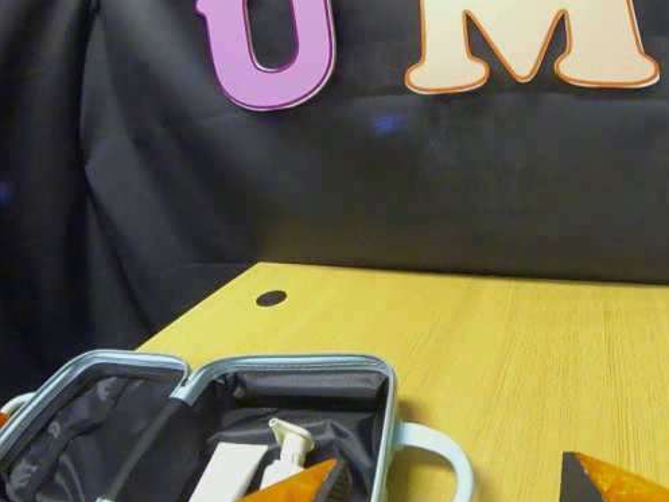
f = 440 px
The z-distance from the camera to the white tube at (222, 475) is 14.4 in.
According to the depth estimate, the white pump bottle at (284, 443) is 15.7 in from the camera.
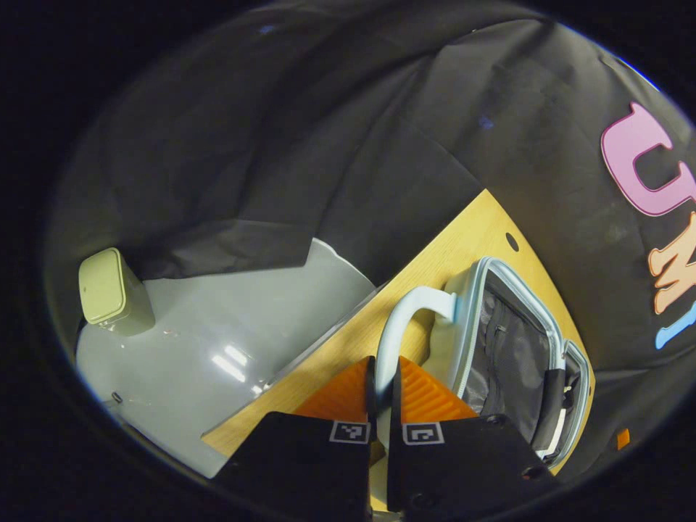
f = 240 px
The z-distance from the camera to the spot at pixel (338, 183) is 28.8 in.
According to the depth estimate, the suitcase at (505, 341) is 8.0 in from the camera.
